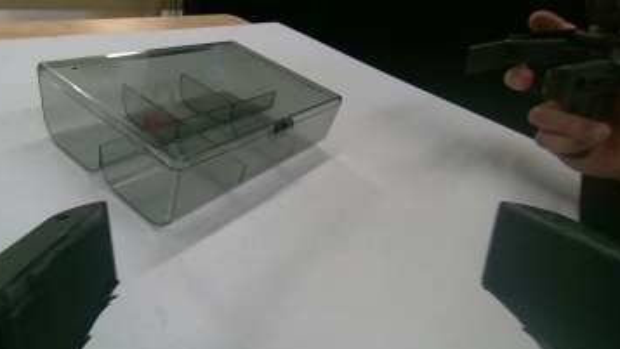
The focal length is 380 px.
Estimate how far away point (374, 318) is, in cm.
20.3
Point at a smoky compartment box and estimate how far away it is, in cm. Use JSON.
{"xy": [219, 127], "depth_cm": 29.4}
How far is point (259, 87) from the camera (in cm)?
34.7
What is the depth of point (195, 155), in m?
0.189
